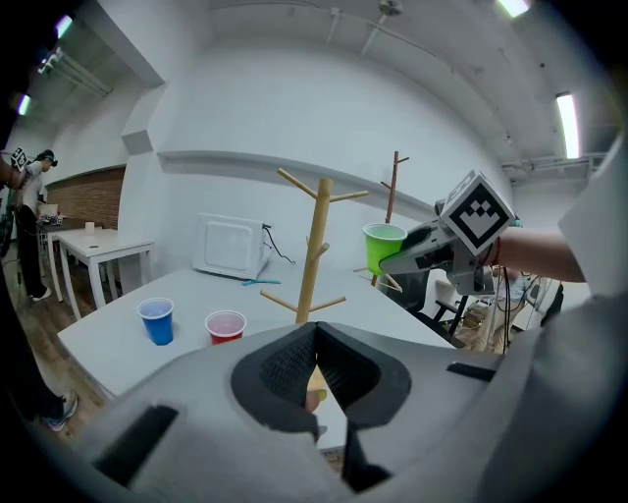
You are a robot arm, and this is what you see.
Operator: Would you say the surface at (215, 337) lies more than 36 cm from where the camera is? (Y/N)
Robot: N.
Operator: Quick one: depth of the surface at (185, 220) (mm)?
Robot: 1001 mm.
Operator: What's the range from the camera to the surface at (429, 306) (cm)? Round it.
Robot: 150 cm.
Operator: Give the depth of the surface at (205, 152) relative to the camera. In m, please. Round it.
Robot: 0.87 m.
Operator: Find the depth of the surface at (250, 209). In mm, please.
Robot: 1078 mm.
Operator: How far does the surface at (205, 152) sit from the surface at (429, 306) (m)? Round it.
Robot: 2.78 m.
